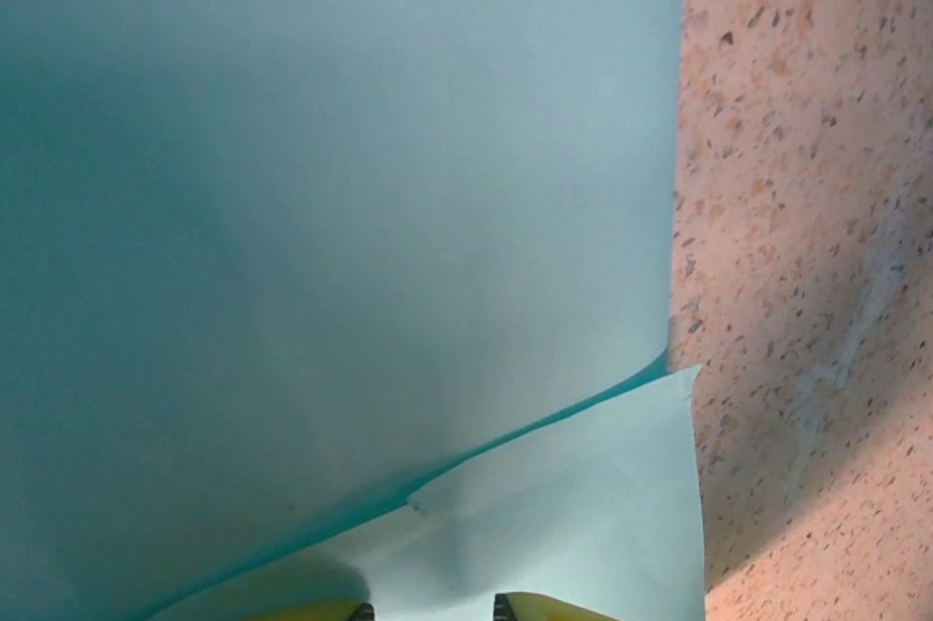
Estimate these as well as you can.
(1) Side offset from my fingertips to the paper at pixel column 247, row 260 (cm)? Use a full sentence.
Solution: Seen from the wrist camera, the paper at pixel column 247, row 260 is offset from the fingertips by 1.8 centimeters left.
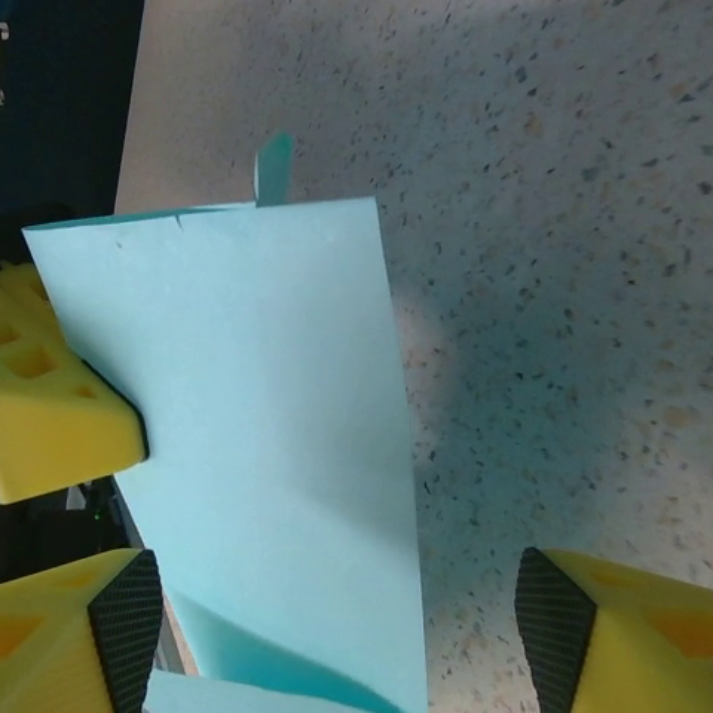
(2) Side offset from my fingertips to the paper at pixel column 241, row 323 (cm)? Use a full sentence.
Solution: Seen from the wrist camera, the paper at pixel column 241, row 323 is offset from the fingertips by 1.7 centimeters left.
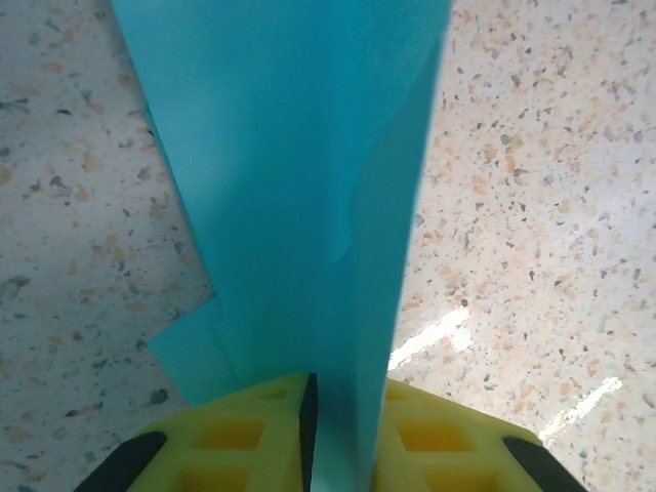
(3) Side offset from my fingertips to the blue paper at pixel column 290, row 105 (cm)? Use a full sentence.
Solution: Seen from the wrist camera, the blue paper at pixel column 290, row 105 is offset from the fingertips by 1.0 centimeters left.
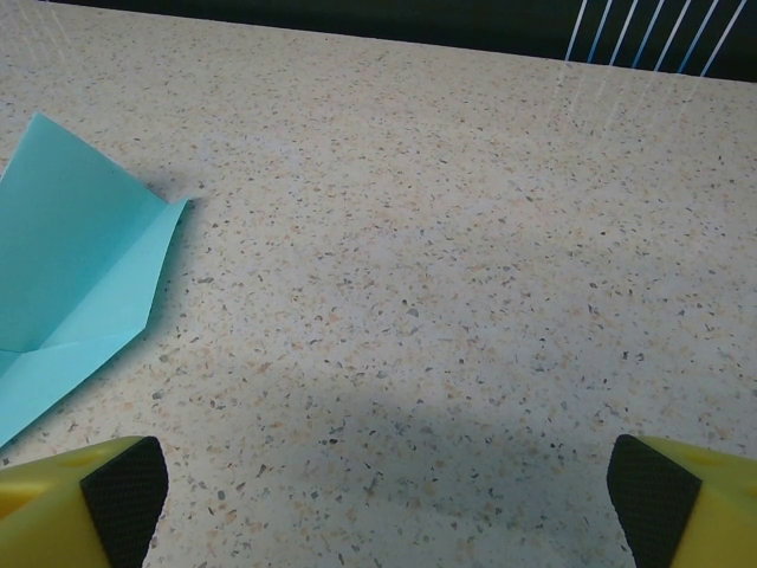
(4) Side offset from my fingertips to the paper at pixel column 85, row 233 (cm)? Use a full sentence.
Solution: Seen from the wrist camera, the paper at pixel column 85, row 233 is offset from the fingertips by 14.2 centimeters left.
